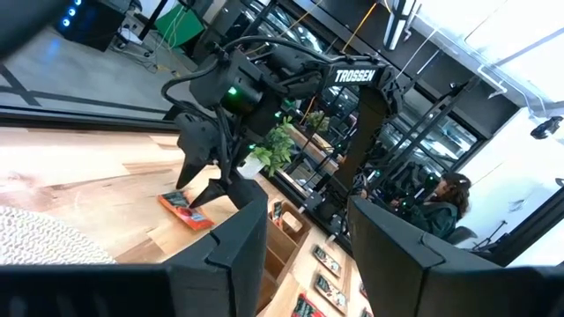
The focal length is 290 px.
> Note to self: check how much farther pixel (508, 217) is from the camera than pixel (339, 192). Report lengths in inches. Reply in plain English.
My estimate is 107.6 inches.
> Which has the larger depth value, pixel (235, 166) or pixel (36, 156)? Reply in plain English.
That's pixel (235, 166).
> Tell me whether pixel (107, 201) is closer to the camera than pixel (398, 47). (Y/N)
Y
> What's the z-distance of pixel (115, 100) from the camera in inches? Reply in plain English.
Its depth is about 92.8 inches.
